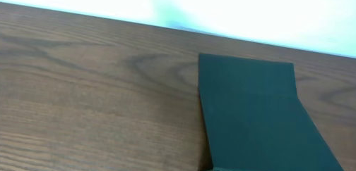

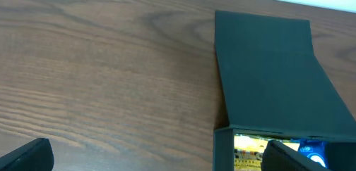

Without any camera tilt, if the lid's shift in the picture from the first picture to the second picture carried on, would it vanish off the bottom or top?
Top
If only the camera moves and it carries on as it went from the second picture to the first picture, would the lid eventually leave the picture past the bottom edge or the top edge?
The bottom edge
